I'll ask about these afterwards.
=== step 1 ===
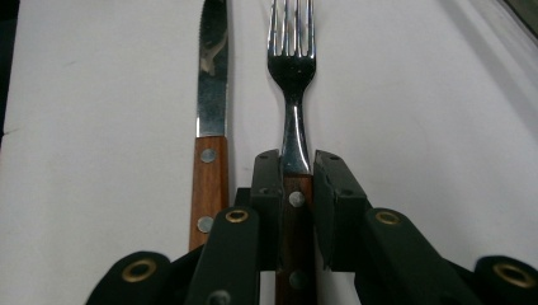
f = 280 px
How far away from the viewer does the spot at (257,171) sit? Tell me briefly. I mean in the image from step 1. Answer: Depth: 0.084 m.
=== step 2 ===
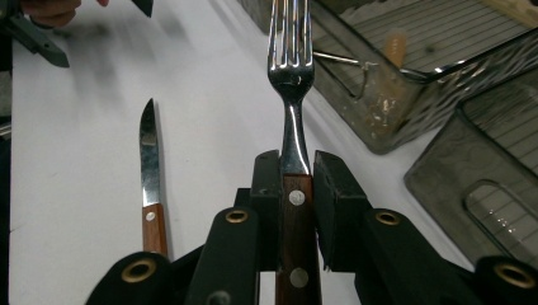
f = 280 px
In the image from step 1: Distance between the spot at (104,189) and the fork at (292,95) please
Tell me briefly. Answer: approx 0.088 m
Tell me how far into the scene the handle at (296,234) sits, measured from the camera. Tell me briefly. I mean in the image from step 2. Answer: The camera is 0.081 m from the handle at (296,234).
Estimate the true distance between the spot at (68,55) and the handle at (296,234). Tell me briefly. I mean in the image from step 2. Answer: I'd say 0.349 m.
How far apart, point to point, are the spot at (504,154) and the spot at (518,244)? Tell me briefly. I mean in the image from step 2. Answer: They're about 0.056 m apart.
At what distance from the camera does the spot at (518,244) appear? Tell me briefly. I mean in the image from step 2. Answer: It's 0.140 m away.
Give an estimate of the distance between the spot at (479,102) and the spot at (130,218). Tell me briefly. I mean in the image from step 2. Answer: Approximately 0.226 m.
